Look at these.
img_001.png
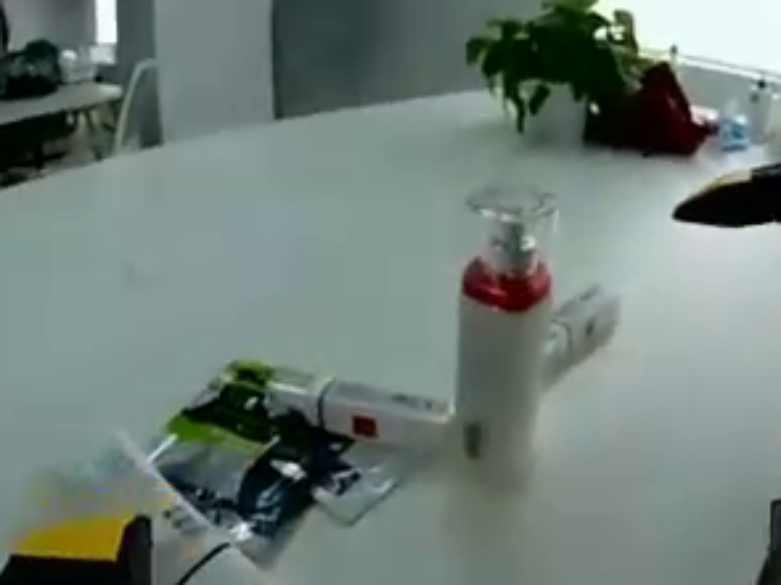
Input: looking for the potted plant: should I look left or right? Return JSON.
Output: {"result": "right"}
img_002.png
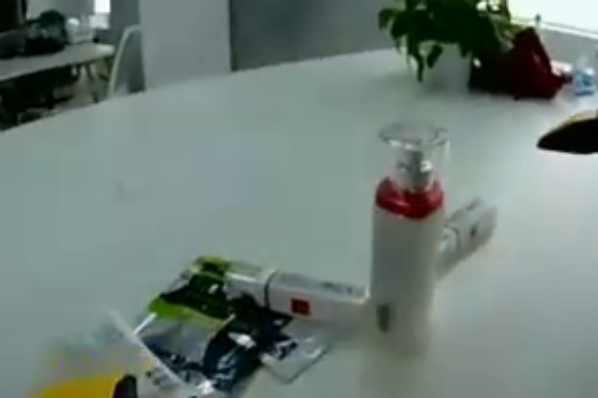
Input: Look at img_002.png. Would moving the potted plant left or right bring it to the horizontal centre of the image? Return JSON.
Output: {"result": "left"}
